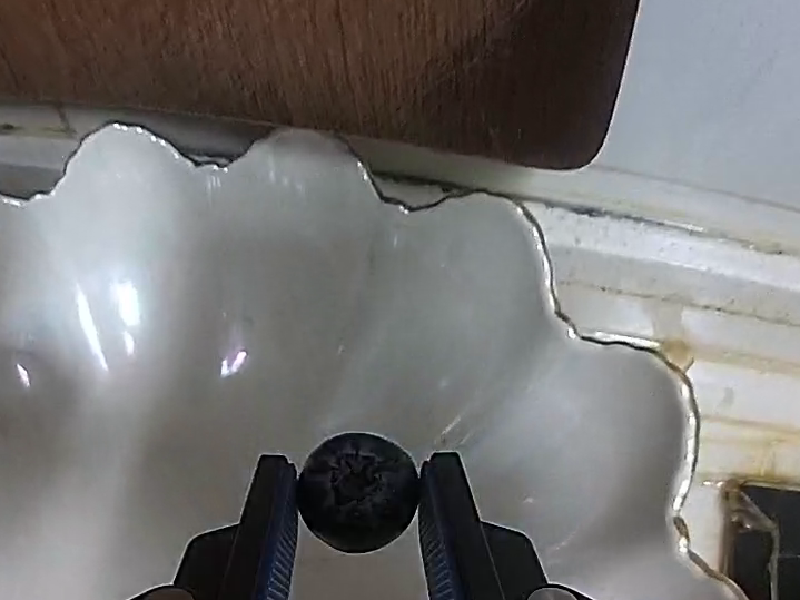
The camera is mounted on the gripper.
How far away from the viewer does the bowl near (152,324) sit?
Around 21.6 cm.

Width of the blueberry near (356,485) please.
Approximately 2.1 cm.

Now find how far the bowl near (152,324) is from the blueberry near (356,485).
I get 12.2 cm.

